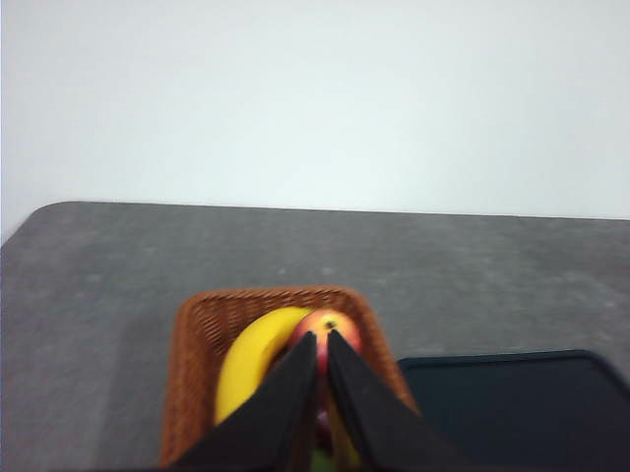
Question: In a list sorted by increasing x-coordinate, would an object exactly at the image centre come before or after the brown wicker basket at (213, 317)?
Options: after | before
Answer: after

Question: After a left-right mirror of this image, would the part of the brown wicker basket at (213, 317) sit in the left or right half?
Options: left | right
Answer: right

